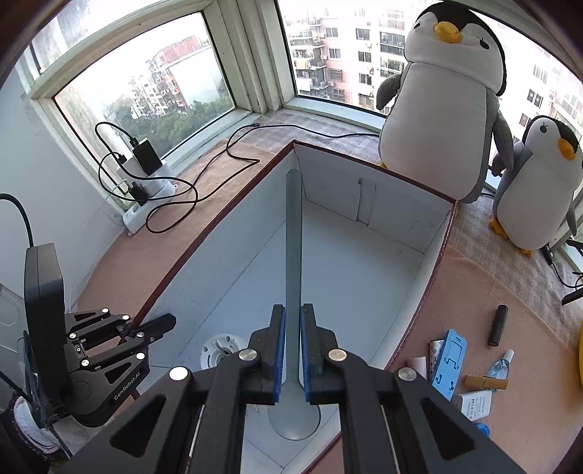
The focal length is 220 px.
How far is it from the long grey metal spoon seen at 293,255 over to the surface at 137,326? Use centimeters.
about 16.2 centimeters
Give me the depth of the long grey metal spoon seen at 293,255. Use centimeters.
about 12.7 centimeters
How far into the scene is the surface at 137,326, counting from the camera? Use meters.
about 0.163 meters
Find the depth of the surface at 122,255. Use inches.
about 13.3 inches
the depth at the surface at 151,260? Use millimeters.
about 320 millimeters
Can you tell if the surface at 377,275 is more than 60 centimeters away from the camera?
no
